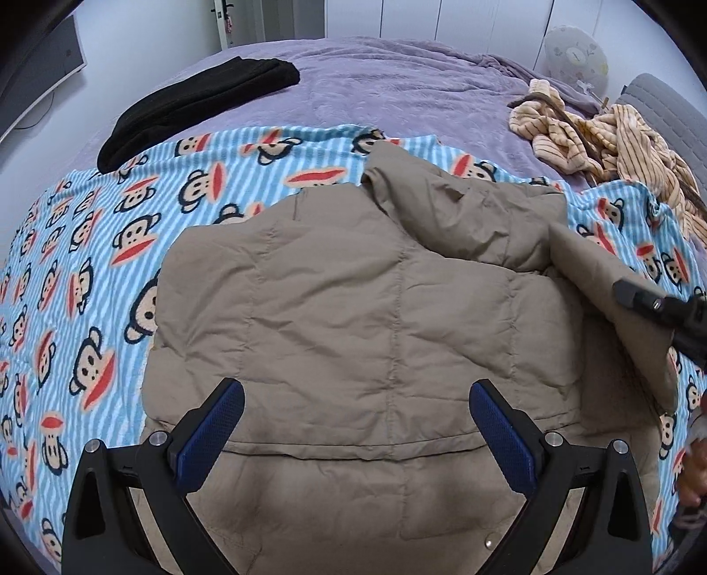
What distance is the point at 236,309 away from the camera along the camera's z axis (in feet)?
0.568

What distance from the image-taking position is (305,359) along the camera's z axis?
166 mm

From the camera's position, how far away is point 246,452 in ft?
0.470

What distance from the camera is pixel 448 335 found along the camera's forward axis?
0.178m

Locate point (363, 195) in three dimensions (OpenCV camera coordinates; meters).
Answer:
(0.006, -0.098, 0.236)

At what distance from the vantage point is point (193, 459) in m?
0.062

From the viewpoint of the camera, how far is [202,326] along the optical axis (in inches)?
6.90

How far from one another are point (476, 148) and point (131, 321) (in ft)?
1.806

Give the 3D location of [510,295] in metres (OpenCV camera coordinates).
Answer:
(0.133, -0.006, 0.208)

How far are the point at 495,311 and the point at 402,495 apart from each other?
149 mm

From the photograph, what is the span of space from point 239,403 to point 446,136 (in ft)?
1.604

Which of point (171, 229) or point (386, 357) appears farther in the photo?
point (171, 229)

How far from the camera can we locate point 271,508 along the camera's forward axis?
0.128 meters

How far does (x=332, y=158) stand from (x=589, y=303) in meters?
0.340

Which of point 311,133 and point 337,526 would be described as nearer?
point 337,526

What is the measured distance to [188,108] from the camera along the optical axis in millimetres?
360

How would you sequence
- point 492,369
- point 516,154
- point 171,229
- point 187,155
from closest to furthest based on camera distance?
point 492,369 → point 171,229 → point 187,155 → point 516,154

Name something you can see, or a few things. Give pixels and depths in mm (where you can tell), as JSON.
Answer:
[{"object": "folded black garment", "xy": [194, 106], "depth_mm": 364}, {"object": "purple bedspread", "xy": [397, 88], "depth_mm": 470}, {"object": "bed stand white wardrobe doors", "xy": [397, 19]}, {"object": "tan puffer jacket", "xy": [354, 317], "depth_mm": 180}, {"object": "snap button", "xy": [488, 542]}, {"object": "sleeve", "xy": [618, 309]}]
